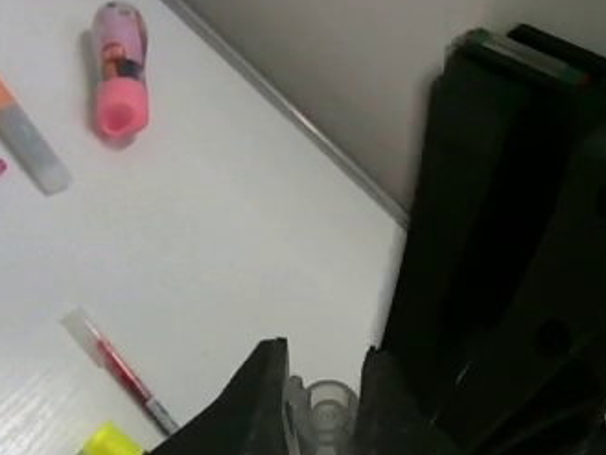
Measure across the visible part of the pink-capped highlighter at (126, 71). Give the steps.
Actual size ≈ 3.6 cm
Edges: (100, 72), (145, 71)
Size in pixels = √((145 − 100)² + (72 − 71)²) = 45 px
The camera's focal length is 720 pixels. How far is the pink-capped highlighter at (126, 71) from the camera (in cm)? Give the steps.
Distance = focal length × actual size ÷ size in pixels = 720 × 3.6 ÷ 45 = 57.6 cm
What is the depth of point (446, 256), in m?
0.169
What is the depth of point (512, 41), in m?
0.166
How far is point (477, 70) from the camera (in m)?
0.156
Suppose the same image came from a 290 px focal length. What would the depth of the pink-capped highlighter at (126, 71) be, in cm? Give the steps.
Distance = focal length × actual size ÷ size in pixels = 290 × 3.6 ÷ 45 = 23.2 cm
